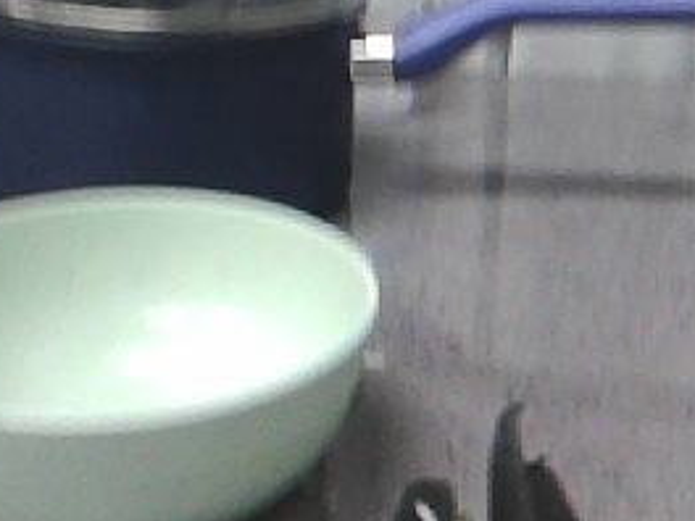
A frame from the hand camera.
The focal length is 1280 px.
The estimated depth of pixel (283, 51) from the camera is four hundred ninety-two millimetres.
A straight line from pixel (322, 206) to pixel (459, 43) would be eighty-eight millimetres long.
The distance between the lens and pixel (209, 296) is four hundred three millimetres.
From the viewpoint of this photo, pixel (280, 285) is three hundred ninety-one millimetres away.
